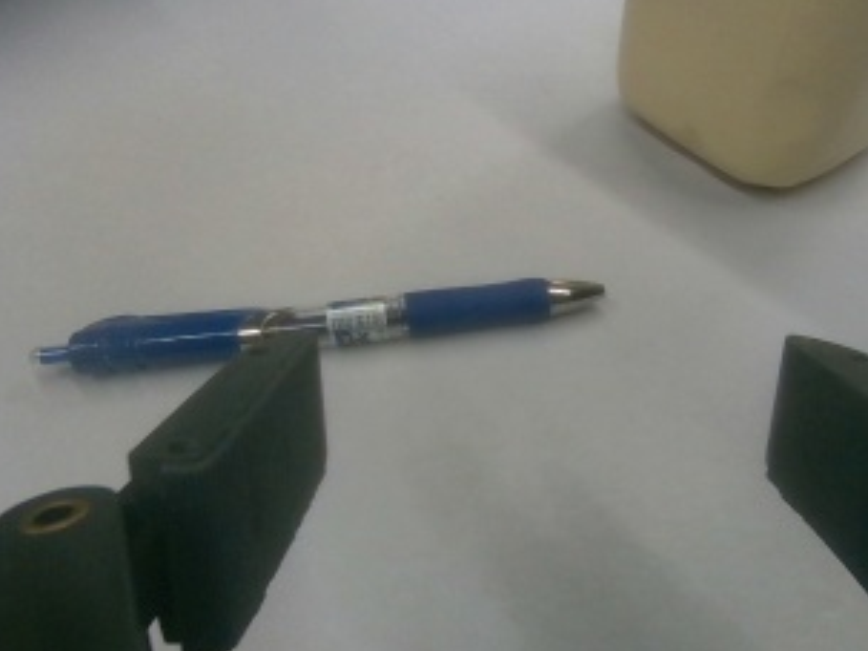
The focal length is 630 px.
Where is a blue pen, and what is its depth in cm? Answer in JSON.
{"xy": [130, 342], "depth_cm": 15.7}
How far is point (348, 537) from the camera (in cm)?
13.6
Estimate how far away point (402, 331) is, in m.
0.16
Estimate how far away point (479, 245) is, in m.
0.19
